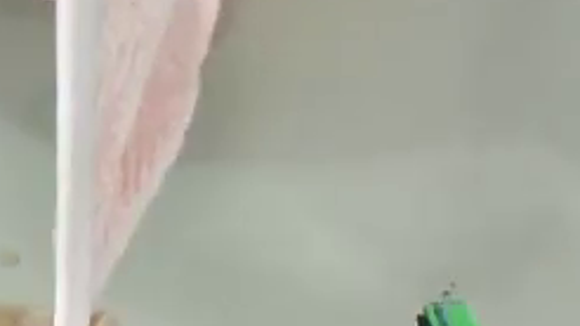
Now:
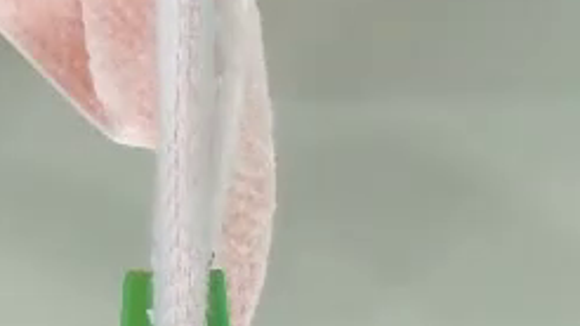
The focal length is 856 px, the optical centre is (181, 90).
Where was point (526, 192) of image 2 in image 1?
[565, 177]
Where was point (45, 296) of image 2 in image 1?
[139, 281]
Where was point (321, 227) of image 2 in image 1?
[380, 213]
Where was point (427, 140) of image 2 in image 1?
[470, 129]
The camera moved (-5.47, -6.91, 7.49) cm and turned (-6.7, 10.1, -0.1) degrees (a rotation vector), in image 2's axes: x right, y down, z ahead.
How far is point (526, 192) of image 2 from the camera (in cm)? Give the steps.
In image 1: (565, 177)
Lens distortion: too large to triangulate
Depth by eye ≈ 50.1 cm
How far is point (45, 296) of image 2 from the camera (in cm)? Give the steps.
In image 1: (139, 281)
Lens distortion: small
Without the rotation = (139, 281) rotated by (6.7, -10.1, 0.1) degrees = (-13, 181)
Disparity in y = 181 - 296 = -115 px
Pixels from centre = 181 - 90 = 91 px
Depth = (focal length × move down - pixels from centre × move ahead) / disparity = (856 × (-6.91) - 91 × 7.49) / (-115) = (-5914.96 - 681.59) / (-115) = -6596.55 / (-115) = 57.4 cm
